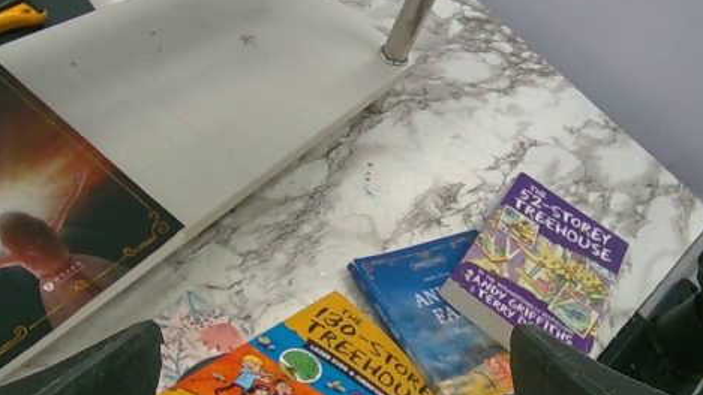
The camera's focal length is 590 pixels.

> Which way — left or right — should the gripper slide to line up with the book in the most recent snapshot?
Left
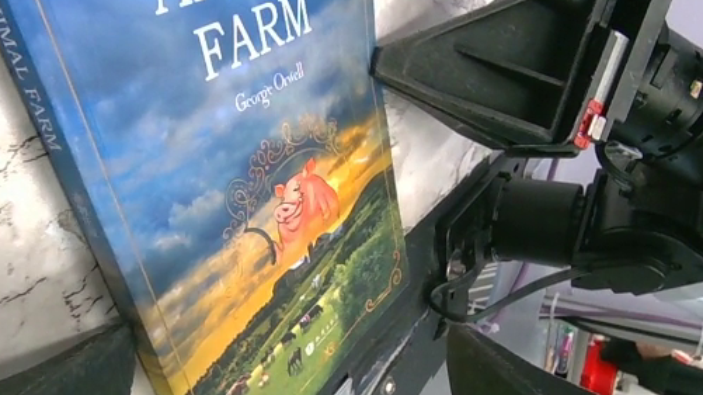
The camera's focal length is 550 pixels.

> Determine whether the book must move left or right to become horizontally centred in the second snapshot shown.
Right
